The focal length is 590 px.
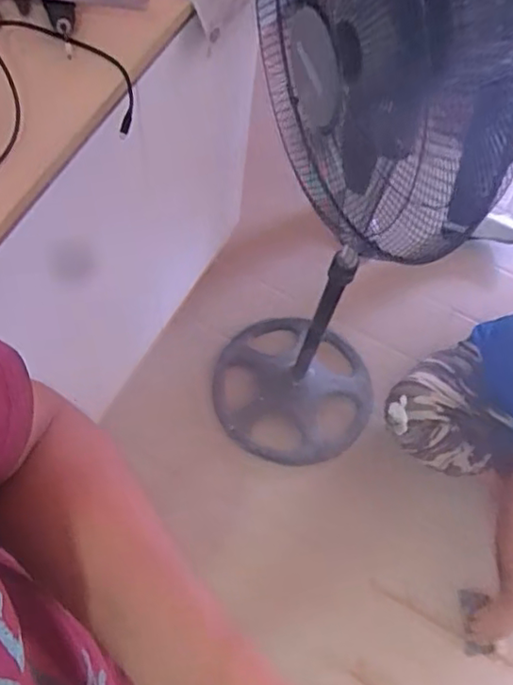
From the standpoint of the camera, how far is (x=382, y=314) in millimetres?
1851

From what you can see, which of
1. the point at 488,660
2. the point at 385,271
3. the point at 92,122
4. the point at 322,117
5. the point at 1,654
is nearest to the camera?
the point at 1,654

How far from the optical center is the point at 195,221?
155.1cm

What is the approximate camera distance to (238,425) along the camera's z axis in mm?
1565

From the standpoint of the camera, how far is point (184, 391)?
1.59 meters

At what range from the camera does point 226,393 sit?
1600 mm

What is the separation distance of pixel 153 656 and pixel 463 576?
4.047 ft

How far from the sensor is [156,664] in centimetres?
29.8

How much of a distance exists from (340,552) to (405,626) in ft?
0.76

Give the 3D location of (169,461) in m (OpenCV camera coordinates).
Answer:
(-0.231, 0.323, 1.496)

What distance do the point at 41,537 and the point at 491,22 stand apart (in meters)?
0.65

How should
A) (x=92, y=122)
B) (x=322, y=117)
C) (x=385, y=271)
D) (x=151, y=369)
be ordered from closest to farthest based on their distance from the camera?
(x=322, y=117)
(x=92, y=122)
(x=151, y=369)
(x=385, y=271)

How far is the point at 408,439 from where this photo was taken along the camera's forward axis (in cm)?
135.3

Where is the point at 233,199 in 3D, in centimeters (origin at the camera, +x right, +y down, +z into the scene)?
(-6.9, -34.6, 160.9)

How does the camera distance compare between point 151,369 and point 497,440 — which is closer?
point 497,440

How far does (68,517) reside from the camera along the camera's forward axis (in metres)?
0.34

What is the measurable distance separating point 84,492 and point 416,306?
1621 mm

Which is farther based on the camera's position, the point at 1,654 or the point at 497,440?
the point at 497,440

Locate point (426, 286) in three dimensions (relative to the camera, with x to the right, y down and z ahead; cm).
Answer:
(49.2, -13.9, 185.6)

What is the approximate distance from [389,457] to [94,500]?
4.078 ft

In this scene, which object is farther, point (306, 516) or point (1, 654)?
point (306, 516)

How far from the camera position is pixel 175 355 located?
169.6cm

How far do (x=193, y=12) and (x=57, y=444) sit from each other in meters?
0.83
